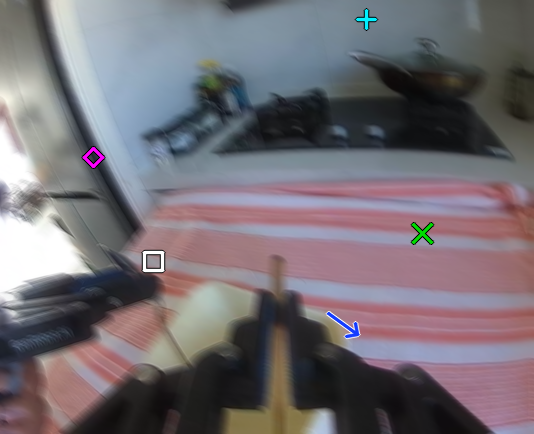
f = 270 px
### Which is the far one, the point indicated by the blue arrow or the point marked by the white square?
Of the point indicated by the blue arrow and the point marked by the white square, the more remote from the camera is the point marked by the white square.

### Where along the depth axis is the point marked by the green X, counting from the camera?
In this image, the depth of the point marked by the green X is roughly 390 millimetres.

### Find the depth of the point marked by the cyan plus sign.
The estimated depth of the point marked by the cyan plus sign from the camera is 709 millimetres.

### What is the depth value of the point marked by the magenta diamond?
The z-distance from the camera to the point marked by the magenta diamond is 667 millimetres.

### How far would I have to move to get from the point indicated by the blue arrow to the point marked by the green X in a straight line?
The distance of the point indicated by the blue arrow from the point marked by the green X is about 211 millimetres.

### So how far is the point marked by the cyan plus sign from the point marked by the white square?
The point marked by the cyan plus sign and the point marked by the white square are 997 millimetres apart.

